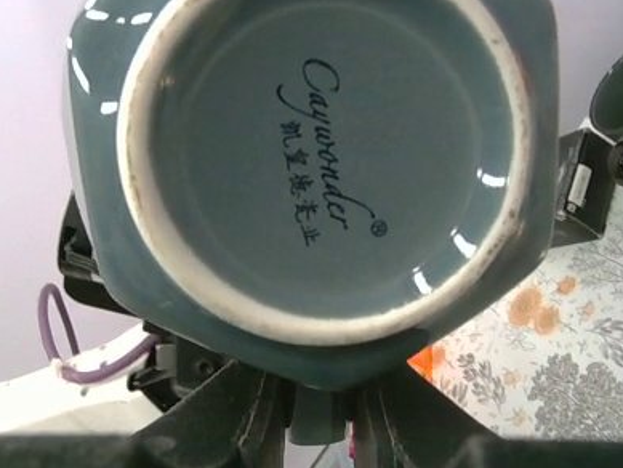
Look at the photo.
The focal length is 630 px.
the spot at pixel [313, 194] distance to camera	7.5 centimeters.
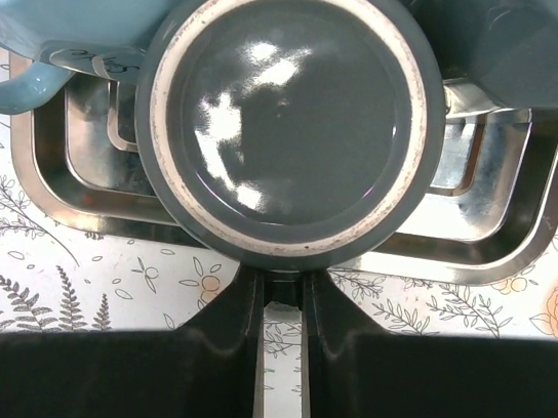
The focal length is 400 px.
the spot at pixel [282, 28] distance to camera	9.9 centimeters.
